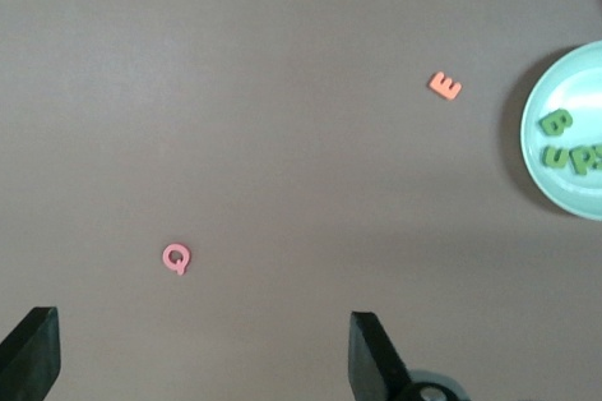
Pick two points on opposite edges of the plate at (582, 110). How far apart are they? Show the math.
Real span ≈ 18.6 cm
Edges: (580, 47), (580, 215)
Apparent span = 215 - 47 = 168 px
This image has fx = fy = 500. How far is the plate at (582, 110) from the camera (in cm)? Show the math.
Depth = focal length × real span / apparent span = 500 × 18.6 / 168 = 55.4 cm
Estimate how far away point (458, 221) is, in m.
0.585
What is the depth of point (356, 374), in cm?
14.2
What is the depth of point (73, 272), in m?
0.627
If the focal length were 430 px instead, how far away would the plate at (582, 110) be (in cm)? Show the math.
Depth = focal length × real span / apparent span = 430 × 18.6 / 168 = 47.6 cm
